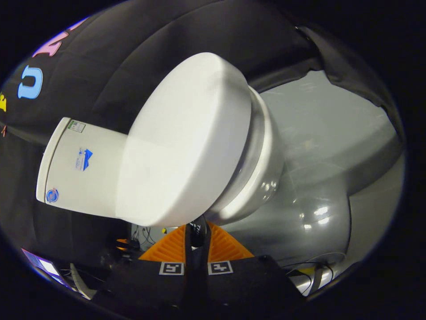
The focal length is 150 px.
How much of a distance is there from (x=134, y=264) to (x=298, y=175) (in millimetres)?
392

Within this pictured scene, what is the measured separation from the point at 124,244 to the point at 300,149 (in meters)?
1.406

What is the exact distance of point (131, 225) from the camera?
101.1 cm

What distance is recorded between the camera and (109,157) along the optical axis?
0.361 metres

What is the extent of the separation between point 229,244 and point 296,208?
0.303 m

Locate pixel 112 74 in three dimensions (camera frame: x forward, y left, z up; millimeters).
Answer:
(383, 386, 408)

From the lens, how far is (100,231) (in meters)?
0.765

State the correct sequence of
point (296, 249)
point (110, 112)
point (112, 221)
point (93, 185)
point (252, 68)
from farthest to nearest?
point (112, 221) → point (110, 112) → point (252, 68) → point (93, 185) → point (296, 249)

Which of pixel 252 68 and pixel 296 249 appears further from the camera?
pixel 252 68

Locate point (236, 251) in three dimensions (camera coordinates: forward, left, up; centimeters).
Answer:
(8.4, -1.9, -7.4)

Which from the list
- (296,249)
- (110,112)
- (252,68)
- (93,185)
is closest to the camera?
(296,249)

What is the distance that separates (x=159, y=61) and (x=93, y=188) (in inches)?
21.63

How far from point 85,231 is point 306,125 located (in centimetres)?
148.1

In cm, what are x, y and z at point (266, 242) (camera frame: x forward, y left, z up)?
(32.3, -15.7, -25.7)

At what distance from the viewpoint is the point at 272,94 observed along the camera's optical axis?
0.456m

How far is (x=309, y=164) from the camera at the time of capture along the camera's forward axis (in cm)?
32.0

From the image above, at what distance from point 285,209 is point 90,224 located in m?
1.270

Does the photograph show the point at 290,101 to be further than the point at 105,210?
Yes

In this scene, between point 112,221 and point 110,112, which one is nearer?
point 110,112

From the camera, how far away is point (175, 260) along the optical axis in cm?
7.1

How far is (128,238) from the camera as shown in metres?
0.940

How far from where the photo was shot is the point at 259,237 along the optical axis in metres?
0.344

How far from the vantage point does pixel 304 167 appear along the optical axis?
32.9 cm
